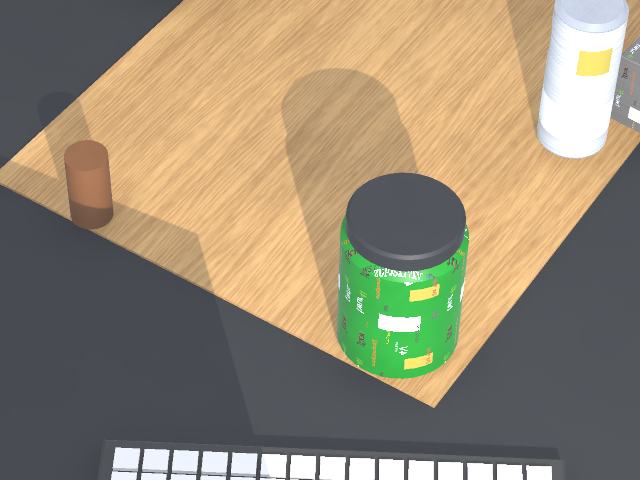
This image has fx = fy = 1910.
(1) Could you estimate how far the surface at (426, 229) is from the camera? In m, please. Tell me briefly.
Solution: 1.22 metres, roughly.
(2) I'd like the distance from the camera to the jar at (401, 275). In m, please. Tell me briefly.
Solution: I'd estimate 1.22 metres.
(3) What's the depth to the can at (581, 75)? In m, please. Tell me briefly.
Solution: Maybe 1.38 metres.
(4) How far back from the surface at (499, 470) is the surface at (542, 9) along the optical axis? In m, please. Tell me briefly.
Solution: Estimated 0.33 metres.
(5) What depth would a depth sensor at the camera report for the surface at (406, 474)? In m, please. Tell me briefly.
Solution: 1.23 metres from the camera.
(6) distance from camera to the cylinder at (88, 184)? In m, please. Tell me briefly.
Solution: 1.35 metres from the camera.
(7) How far is the can at (581, 75) located from the cylinder at (88, 184)? In m, please. Tell me briefly.
Solution: About 0.36 metres, straight-line.
(8) Estimate the camera's range to the surface at (106, 479). In m, please. Tell me briefly.
Solution: 1.22 metres or so.
